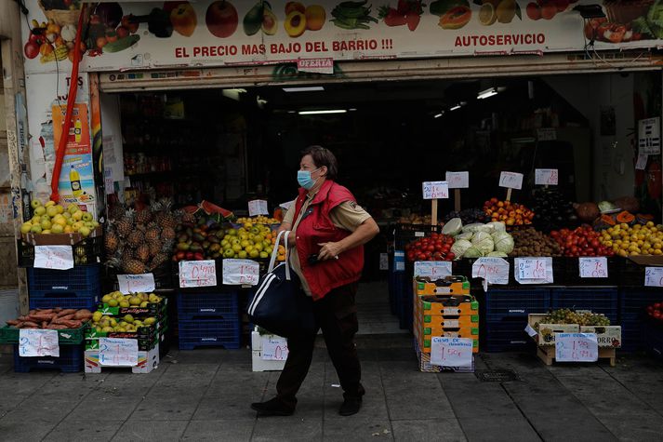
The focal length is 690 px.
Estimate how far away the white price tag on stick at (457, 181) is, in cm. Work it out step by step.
Edges: (445, 179), (468, 179)
True size ≈ 27.6 cm
Size in the image = 468 − 445 = 23 px
Distance from the camera = focal length × true size / size in the image = 690 × 27.6 / 23 = 828.0 cm
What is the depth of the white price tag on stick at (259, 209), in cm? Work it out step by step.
Edges: (247, 208), (267, 208)
True size ≈ 25.0 cm
Size in the image = 267 − 247 = 20 px
Distance from the camera = focal length × true size / size in the image = 690 × 25.0 / 20 = 862.5 cm
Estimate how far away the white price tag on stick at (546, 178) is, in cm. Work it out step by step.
Edges: (534, 177), (558, 177)
True size ≈ 29.9 cm
Size in the image = 558 − 534 = 24 px
Distance from the camera = focal length × true size / size in the image = 690 × 29.9 / 24 = 859.6 cm
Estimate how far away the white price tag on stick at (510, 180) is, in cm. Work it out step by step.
Edges: (499, 180), (522, 180)
True size ≈ 28.8 cm
Size in the image = 522 − 499 = 23 px
Distance from the camera = focal length × true size / size in the image = 690 × 28.8 / 23 = 864.0 cm
